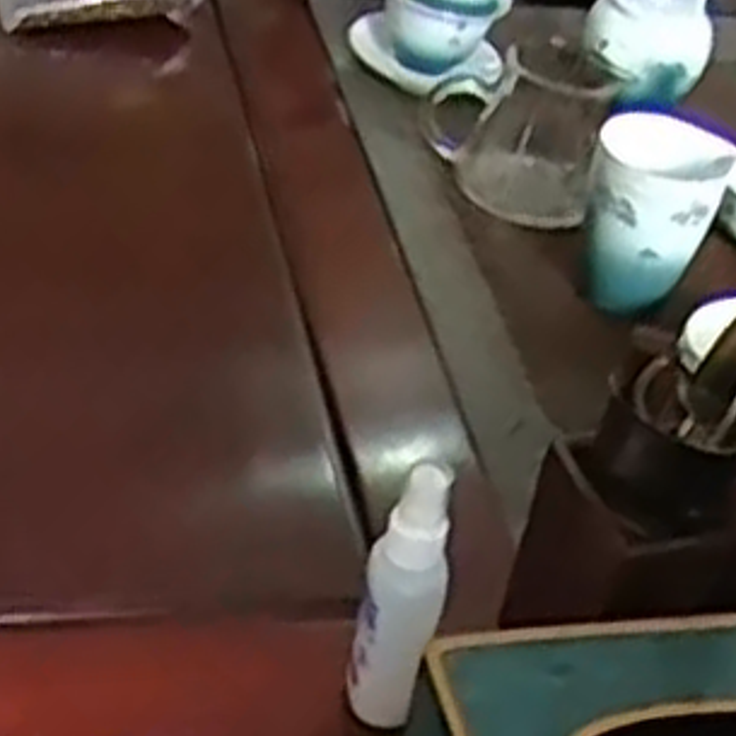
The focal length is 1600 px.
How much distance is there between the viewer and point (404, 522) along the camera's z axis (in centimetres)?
61.6

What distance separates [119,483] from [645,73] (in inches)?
37.90

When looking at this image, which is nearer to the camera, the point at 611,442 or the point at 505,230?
the point at 611,442

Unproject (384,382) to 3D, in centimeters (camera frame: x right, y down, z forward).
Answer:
(1.5, 1.3, 138.4)

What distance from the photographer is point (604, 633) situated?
0.572 meters

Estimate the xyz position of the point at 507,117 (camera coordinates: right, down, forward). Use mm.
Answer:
(91, -163, 1038)

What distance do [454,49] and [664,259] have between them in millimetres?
270

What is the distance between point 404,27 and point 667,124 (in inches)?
10.45

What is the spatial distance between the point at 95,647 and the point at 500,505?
0.232 metres

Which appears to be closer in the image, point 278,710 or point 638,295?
point 278,710

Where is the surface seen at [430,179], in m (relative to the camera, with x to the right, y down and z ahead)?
(0.041, -0.123, 1.043)

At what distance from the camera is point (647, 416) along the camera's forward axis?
616 mm

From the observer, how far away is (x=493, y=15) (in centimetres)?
113.5

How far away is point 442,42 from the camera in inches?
44.09

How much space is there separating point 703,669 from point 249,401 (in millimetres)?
1174

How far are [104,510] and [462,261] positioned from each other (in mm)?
1035

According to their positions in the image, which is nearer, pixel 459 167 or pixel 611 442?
pixel 611 442

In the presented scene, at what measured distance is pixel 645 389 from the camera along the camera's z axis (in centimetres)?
61.0

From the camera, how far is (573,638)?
1.848ft

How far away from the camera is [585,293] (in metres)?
1.000

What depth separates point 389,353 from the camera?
4.508 ft
